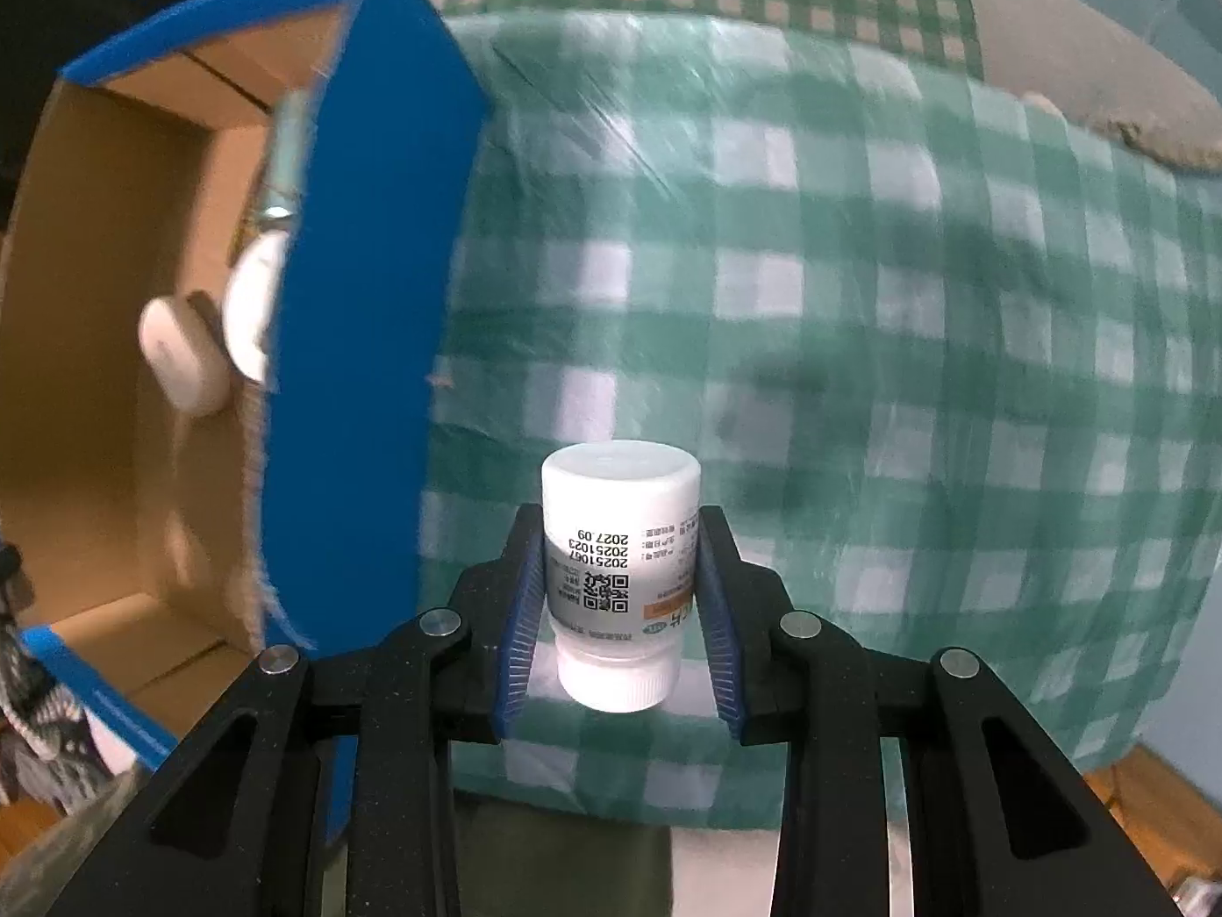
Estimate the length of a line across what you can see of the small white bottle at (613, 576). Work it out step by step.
True size ≈ 2.9 cm
Edge pixels: (546, 576), (692, 576)
Size in the image = 692 − 546 = 146 px
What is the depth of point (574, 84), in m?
0.210
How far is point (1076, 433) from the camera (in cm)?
19.3
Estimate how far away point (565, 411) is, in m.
0.210
